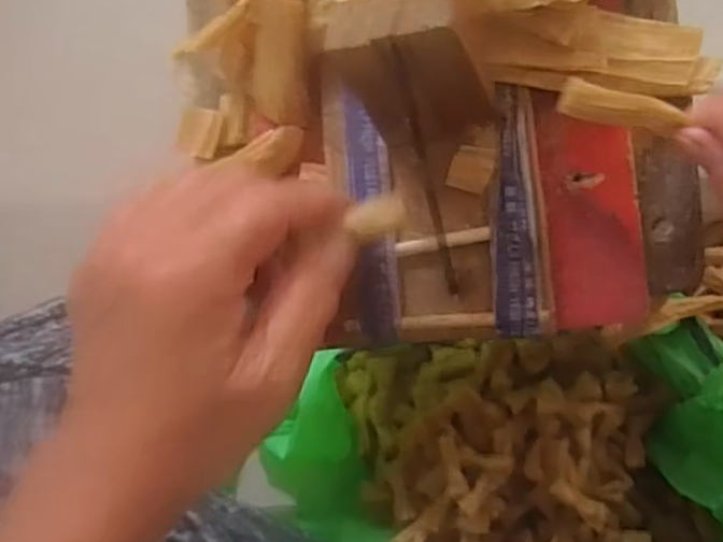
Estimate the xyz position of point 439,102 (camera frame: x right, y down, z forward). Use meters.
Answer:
(0.030, -0.064, 0.272)

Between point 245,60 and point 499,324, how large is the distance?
0.518 feet

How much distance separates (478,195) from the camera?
0.964 ft

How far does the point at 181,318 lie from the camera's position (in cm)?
23.7

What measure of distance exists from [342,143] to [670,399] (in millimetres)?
374

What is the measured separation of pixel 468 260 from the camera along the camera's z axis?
293 mm

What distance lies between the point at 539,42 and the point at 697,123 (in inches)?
2.79

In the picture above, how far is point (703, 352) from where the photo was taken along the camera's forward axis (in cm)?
51.8

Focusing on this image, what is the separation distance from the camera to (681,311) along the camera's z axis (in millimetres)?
520

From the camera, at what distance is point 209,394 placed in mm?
241

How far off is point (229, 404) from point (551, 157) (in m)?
0.163

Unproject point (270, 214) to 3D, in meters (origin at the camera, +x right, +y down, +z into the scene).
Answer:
(-0.028, -0.019, 0.251)

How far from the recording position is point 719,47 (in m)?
0.725

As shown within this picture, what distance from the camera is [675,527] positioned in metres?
0.595

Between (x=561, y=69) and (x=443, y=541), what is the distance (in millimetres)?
396

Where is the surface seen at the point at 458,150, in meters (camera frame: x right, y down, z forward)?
(0.041, -0.050, 0.294)

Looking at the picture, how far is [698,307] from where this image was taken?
513mm
